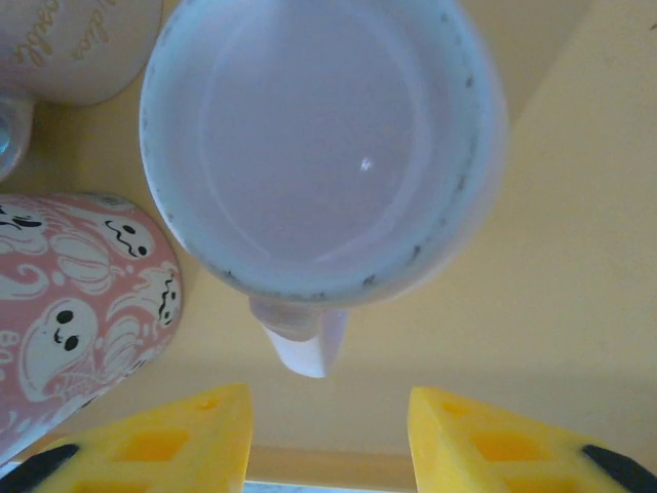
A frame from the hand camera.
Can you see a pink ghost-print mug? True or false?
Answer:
true
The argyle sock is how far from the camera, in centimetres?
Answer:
The camera can't see the argyle sock from here.
